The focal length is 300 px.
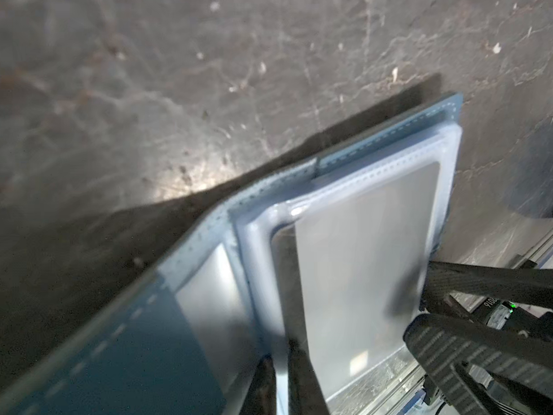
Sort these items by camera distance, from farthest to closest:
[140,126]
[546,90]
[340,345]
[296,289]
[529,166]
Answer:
[529,166] → [546,90] → [340,345] → [296,289] → [140,126]

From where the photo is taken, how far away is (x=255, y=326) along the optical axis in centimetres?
8.4

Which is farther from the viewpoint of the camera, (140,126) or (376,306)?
(376,306)

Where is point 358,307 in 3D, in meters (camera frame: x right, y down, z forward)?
(0.028, 0.031, 0.101)

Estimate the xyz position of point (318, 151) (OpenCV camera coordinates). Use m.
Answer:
(0.011, -0.014, 0.078)

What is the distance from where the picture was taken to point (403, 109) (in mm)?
92

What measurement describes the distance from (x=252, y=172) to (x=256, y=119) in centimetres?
1.1

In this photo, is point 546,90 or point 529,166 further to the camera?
point 529,166

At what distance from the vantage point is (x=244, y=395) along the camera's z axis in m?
0.09

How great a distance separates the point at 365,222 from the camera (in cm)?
8.4

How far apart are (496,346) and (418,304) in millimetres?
38

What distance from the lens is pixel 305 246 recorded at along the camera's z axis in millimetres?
76

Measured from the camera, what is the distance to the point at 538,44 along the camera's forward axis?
0.431 ft

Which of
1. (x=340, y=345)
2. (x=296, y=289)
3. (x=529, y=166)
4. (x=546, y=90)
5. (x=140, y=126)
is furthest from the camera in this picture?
(x=529, y=166)

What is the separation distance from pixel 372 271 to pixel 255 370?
0.149ft

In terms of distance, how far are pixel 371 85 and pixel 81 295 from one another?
0.262 feet

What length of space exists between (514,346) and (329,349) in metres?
0.06

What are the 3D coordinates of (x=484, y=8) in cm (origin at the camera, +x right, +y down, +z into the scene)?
(6.9, -6.1, 9.6)

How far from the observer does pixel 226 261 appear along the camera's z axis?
69 millimetres

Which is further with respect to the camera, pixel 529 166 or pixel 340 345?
pixel 529 166

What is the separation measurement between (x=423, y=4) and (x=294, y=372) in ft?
0.33

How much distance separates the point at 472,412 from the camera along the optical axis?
10.0 cm

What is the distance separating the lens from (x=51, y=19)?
0.04 meters
